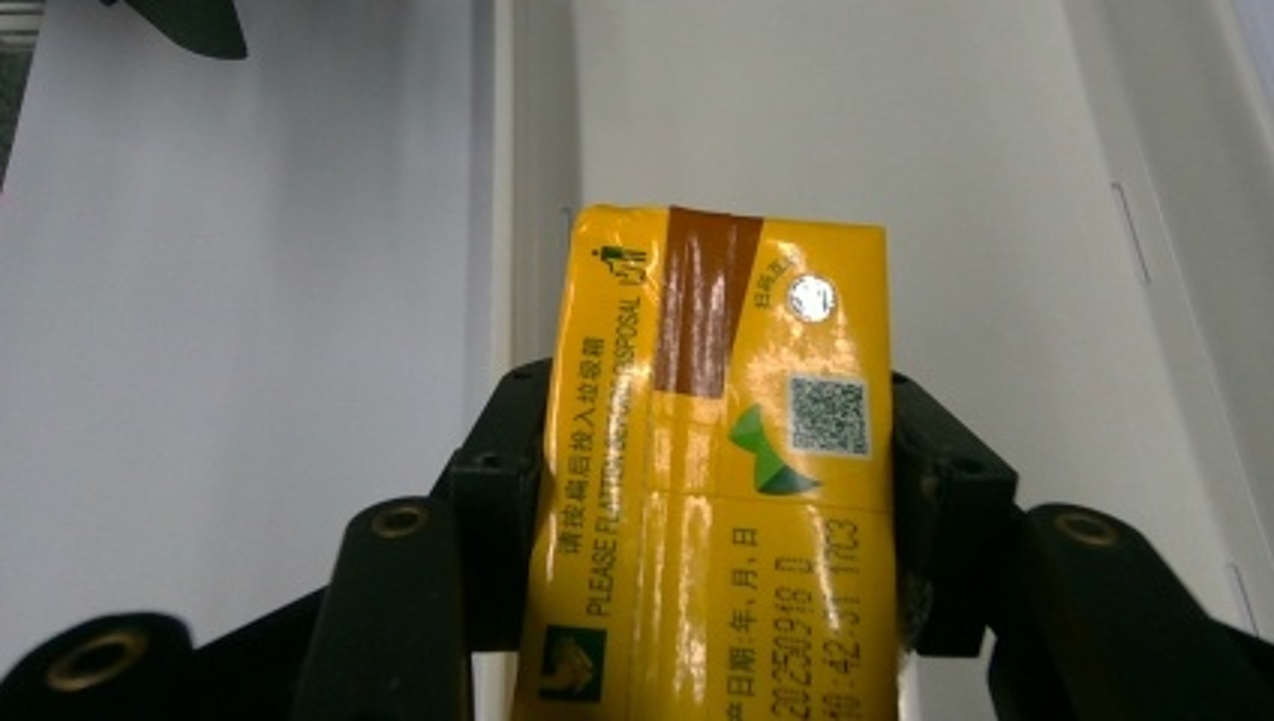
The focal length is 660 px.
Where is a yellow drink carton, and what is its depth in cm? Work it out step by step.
Location: (710, 599)
Opposite edges: (548, 464), (887, 464)
Apparent size = 887 − 548 = 339 px
True size ≈ 3.9 cm
Distance from the camera = focal length × true size / apparent size = 660 × 3.9 / 339 = 7.6 cm
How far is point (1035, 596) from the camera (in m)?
0.061
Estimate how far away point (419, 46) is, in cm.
22.5
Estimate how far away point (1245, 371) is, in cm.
17.4
